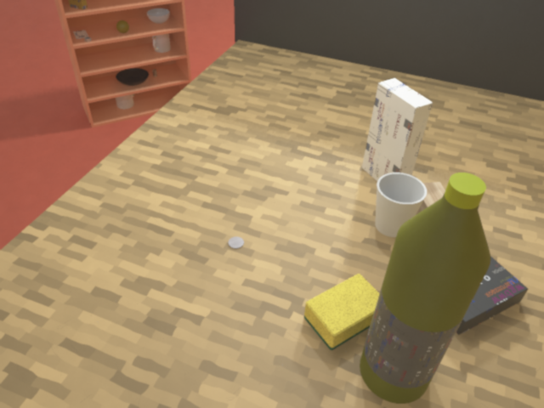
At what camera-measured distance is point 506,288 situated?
676mm

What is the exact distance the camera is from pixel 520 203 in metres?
0.862

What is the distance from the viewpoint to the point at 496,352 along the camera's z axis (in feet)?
2.086

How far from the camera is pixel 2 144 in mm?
2225

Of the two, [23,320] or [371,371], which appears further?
[23,320]

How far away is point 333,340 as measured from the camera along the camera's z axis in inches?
24.16

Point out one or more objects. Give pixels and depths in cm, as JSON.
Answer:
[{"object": "sponge", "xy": [342, 311], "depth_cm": 63.3}, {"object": "box", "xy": [395, 129], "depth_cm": 80.5}]

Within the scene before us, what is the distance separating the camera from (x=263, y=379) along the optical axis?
23.54 inches

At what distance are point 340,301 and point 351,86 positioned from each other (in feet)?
2.227

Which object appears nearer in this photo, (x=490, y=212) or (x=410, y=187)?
(x=410, y=187)

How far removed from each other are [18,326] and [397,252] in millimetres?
513

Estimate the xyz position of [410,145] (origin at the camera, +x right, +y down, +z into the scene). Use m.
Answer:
(0.232, -0.098, 0.801)

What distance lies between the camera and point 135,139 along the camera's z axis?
0.975m

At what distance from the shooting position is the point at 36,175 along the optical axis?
2.067 m

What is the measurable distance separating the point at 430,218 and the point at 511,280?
0.343m

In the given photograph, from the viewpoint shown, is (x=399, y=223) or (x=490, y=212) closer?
(x=399, y=223)

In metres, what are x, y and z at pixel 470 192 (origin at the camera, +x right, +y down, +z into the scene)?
(0.164, -0.009, 0.395)

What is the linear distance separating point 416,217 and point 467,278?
71mm
